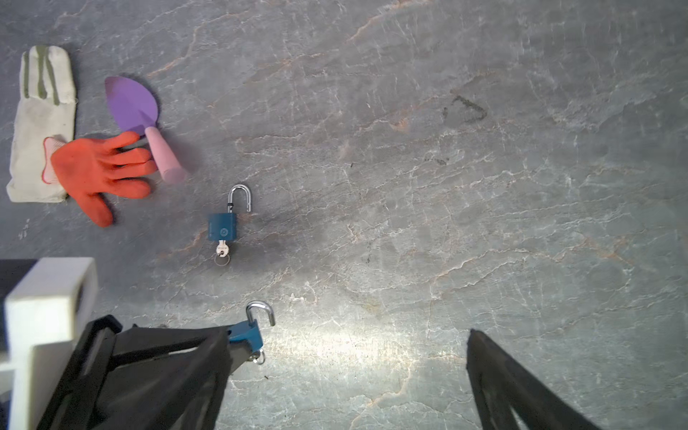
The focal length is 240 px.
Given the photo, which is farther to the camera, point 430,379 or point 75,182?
point 75,182

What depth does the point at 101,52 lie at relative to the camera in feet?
1.328

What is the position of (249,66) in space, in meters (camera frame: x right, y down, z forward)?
(-0.142, -0.190, 0.348)

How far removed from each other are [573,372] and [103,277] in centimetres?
62.8

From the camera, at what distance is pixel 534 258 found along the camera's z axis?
10.41 inches

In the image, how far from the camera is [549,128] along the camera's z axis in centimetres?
27.0

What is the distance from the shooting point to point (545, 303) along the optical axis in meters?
0.260

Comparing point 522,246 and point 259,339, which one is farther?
point 522,246

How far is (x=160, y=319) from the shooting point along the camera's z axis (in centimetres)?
34.8

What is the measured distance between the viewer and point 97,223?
36.6cm

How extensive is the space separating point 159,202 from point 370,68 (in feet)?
1.164

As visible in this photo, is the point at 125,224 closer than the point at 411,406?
No

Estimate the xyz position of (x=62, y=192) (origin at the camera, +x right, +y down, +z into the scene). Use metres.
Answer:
(-0.462, -0.022, 0.390)

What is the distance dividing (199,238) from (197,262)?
32 mm

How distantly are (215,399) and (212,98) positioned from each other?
0.375 meters

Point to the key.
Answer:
(258, 357)

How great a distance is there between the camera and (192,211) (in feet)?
1.148

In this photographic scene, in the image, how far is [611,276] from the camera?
0.250 m
